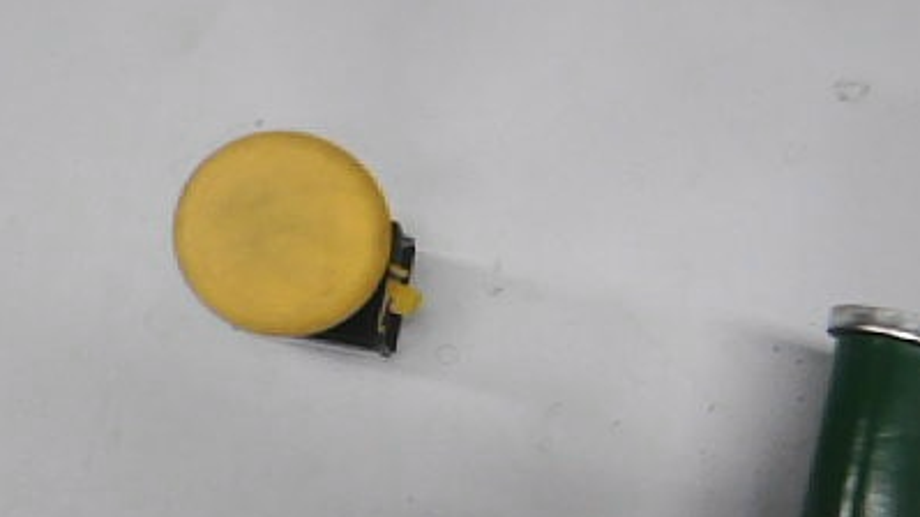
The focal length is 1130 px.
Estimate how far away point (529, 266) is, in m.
0.28
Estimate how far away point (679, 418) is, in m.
0.29
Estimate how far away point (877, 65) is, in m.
0.30
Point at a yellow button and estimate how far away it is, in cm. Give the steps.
Position in the image: (282, 234)
Edges: (208, 158), (358, 308)
Size in pixels = √((358 - 208)² + (308 - 158)²) = 212 px
Physical size ≈ 3.8 cm
Distance from the camera = focal length · physical size / size in pixels = 1130 · 3.8 / 212 = 20.3 cm
